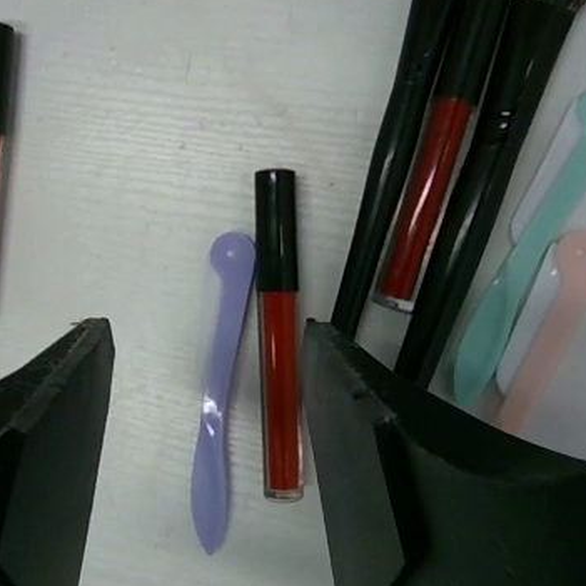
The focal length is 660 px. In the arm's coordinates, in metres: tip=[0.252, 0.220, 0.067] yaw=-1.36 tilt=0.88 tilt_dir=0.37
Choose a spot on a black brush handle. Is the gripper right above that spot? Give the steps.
Black brush handle: at (538, 27)
Where the gripper would land: (246, 310)
Gap right in the picture ≈ 0.089 m
Gap up in the picture ≈ 0.084 m
Picture right, in the arm's axes = (cos(yaw), sin(yaw)) = (cos(-1.36), sin(-1.36)) = (0.209, -0.978)
Picture up, in the arm's axes = (-sin(yaw), cos(yaw)) = (0.978, 0.209)
Move = gap right * picture right + gap up * picture up = 0.089 * (0.209, -0.978) + 0.084 * (0.978, 0.209) = (0.101, -0.069) m
Goal = tip + move = (0.252, 0.220) + (0.101, -0.069) = (0.353, 0.151) m
Distance to move = sqrt(0.101^2 + (-0.069)^2) = 0.122 m
Lined up (within 0.02 m)? 0.122 >= 0.02, so no
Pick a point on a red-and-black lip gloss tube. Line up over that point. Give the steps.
Red-and-black lip gloss tube: at (274, 186)
Where the gripper would land: (246, 310)
Gap right in the picture ≈ 0.009 m
Gap up in the picture ≈ 0.039 m
Picture right, in the arm's axes = (cos(yaw), sin(yaw)) = (cos(-1.36), sin(-1.36)) = (0.209, -0.978)
Picture up, in the arm's axes = (-sin(yaw), cos(yaw)) = (0.978, 0.209)
Move = gap right * picture right + gap up * picture up = 0.009 * (0.209, -0.978) + 0.039 * (0.978, 0.209) = (0.040, -0.001) m
Goal = tip + move = (0.252, 0.220) + (0.040, -0.001) = (0.292, 0.219) m
Distance to move = sqrt(0.040^2 + (-0.001)^2) = 0.040 m
Lined up before moving (within 0.02 m)? 0.040 >= 0.02, so no
